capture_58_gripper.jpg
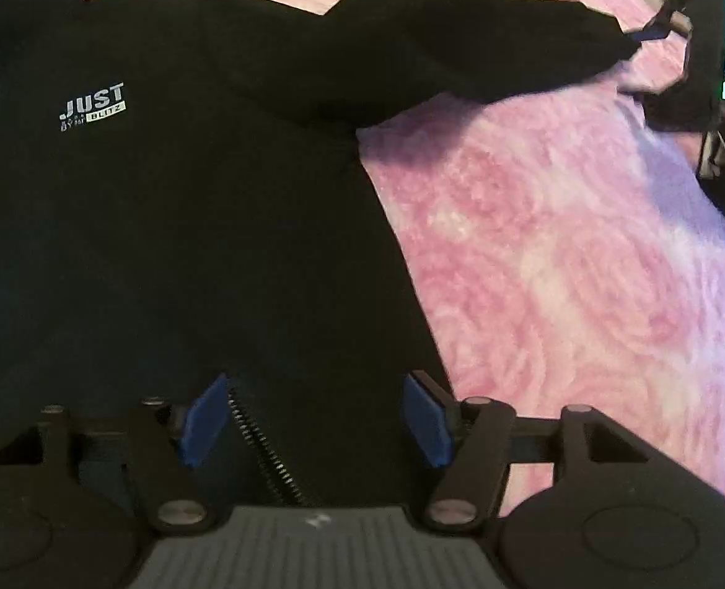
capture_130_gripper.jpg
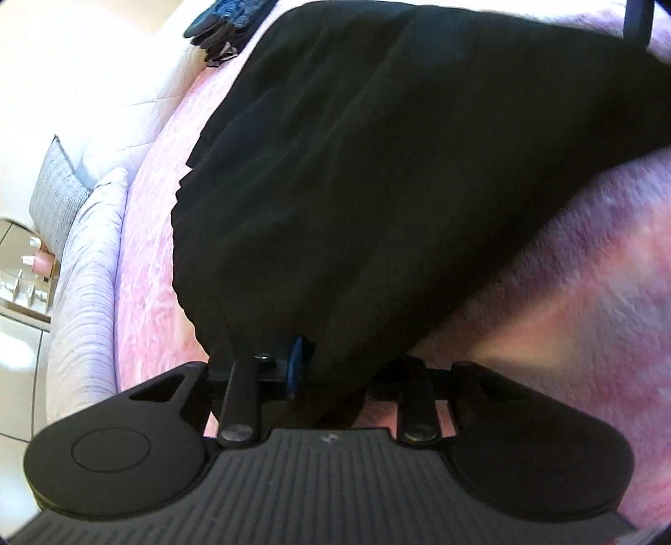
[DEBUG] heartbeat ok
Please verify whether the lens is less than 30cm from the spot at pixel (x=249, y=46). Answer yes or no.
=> no
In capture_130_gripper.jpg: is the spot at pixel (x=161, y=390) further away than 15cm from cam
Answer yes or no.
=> no
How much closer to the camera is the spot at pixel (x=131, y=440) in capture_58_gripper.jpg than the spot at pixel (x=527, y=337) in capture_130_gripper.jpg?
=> 3cm
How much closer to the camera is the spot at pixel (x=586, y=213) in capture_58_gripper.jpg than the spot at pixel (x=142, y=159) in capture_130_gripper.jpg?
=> 68cm
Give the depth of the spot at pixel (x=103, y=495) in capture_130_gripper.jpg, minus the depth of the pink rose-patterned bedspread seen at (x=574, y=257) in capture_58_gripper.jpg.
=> -24cm
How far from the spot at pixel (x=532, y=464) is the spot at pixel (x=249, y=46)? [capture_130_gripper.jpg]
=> 86cm
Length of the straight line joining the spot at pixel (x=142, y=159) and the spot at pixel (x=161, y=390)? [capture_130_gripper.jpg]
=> 121cm
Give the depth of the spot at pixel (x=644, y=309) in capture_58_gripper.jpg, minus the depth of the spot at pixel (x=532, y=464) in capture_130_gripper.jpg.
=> 23cm
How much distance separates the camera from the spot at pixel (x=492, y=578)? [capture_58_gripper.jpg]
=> 5cm
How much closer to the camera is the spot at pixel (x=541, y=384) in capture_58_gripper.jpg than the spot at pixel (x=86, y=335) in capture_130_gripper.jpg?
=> 21cm
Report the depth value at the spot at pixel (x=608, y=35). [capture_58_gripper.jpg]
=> 39cm
